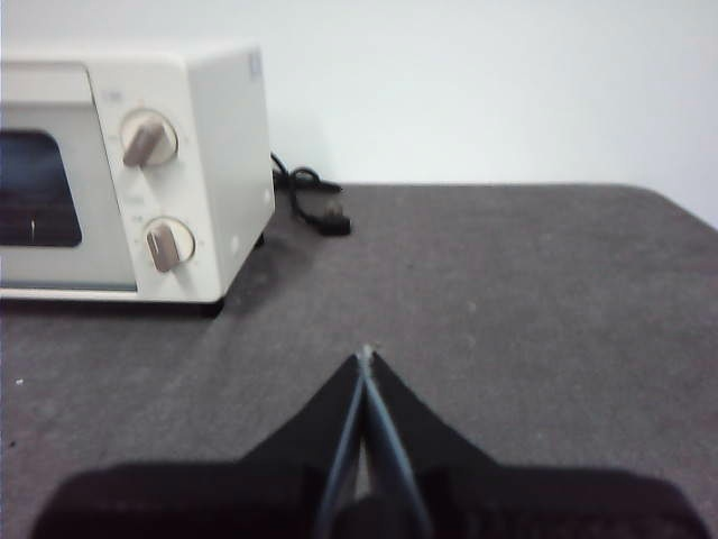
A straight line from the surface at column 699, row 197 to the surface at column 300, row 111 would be 61 cm long.
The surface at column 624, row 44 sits 68 cm from the camera.
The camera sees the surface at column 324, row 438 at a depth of 9 cm.
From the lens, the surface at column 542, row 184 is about 77 cm away.
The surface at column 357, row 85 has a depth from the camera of 71 cm.
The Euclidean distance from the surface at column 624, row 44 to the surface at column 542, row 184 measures 21 cm.
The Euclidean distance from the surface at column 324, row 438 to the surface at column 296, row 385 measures 27 cm.
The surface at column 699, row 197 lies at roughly 77 cm from the camera.
